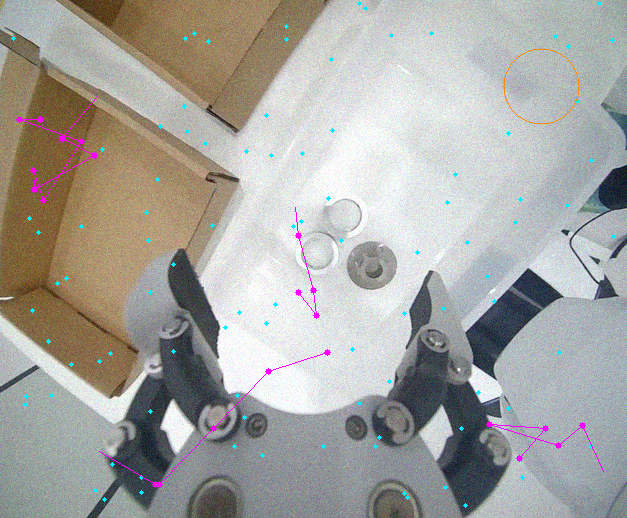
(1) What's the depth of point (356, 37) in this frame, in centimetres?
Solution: 22.2 cm
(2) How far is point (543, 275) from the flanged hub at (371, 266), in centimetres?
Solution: 67.2 cm
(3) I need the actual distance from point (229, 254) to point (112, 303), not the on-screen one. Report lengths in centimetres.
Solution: 19.9 cm
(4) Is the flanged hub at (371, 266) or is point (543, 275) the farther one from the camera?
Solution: Point (543, 275)
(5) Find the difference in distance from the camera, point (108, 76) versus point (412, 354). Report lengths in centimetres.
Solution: 17.3 cm
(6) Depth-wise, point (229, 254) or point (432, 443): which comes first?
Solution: Point (229, 254)
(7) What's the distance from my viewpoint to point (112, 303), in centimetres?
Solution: 32.5 cm
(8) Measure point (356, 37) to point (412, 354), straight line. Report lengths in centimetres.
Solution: 29.5 cm
